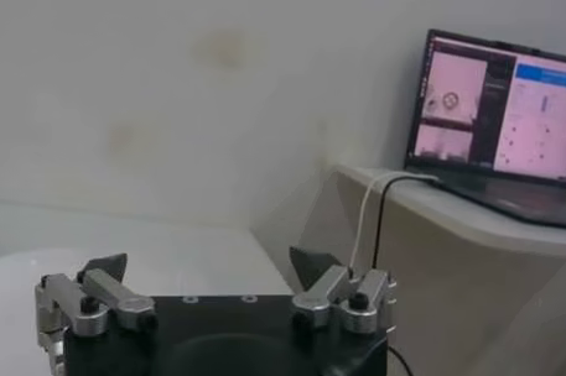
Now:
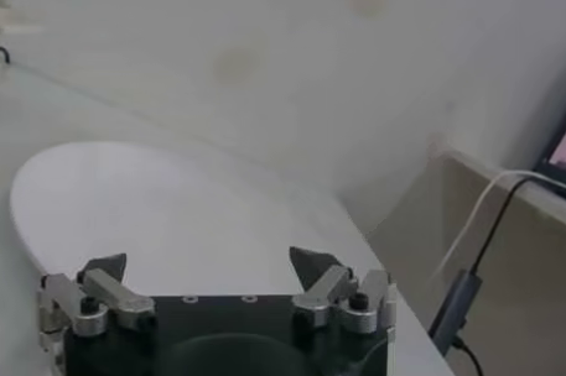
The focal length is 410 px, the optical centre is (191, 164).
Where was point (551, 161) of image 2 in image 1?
[416, 153]
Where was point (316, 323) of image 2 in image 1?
on the gripper
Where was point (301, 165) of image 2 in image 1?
[211, 212]
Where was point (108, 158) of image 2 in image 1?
[4, 274]
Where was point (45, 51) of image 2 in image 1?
out of view
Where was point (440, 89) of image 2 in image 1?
[310, 115]
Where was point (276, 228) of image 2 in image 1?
[186, 290]
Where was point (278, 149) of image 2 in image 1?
[185, 203]
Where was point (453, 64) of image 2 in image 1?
[314, 91]
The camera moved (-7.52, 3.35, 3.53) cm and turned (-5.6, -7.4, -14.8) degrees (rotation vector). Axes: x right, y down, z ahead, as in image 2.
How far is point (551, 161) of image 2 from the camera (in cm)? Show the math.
Same point in image 1: (416, 153)
Lens distortion: too large to triangulate
Depth by eye ≈ 63.4 cm
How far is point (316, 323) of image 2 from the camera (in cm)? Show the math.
Same point in image 1: it moves with the camera, so can't triangulate
Depth by eye ≈ 14.3 cm
